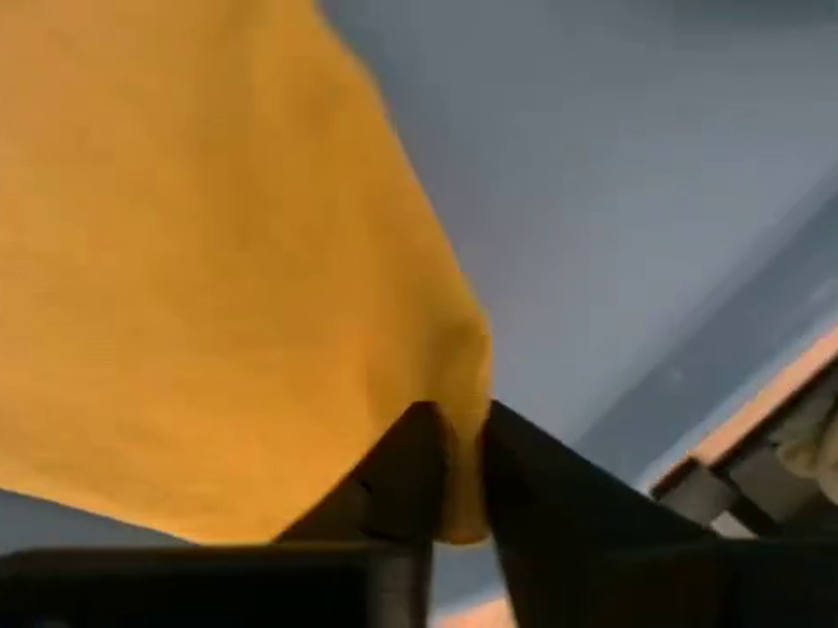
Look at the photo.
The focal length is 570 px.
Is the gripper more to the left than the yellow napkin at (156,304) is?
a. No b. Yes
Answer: a. No
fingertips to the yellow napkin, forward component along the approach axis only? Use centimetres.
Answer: 1 cm
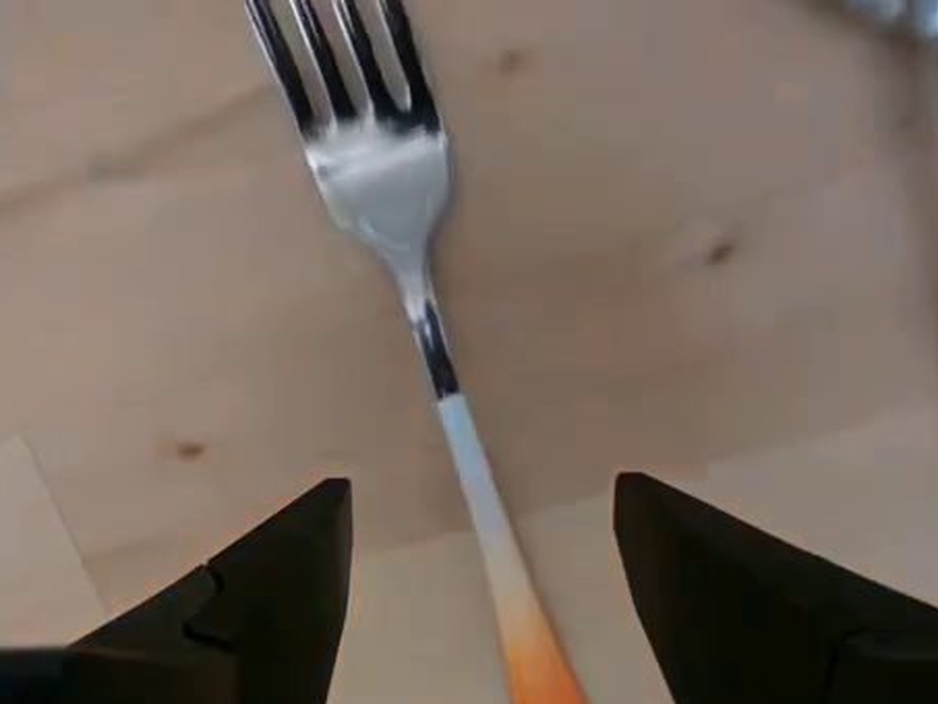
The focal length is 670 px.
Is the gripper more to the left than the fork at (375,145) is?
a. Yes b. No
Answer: b. No
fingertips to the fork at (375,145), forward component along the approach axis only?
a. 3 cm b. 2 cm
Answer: a. 3 cm
